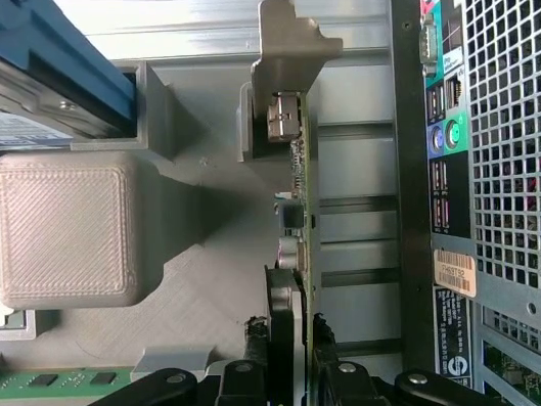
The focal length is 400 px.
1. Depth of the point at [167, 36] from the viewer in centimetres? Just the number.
21.8
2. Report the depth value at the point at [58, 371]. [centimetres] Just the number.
20.5
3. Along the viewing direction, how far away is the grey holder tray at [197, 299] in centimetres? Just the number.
21.4
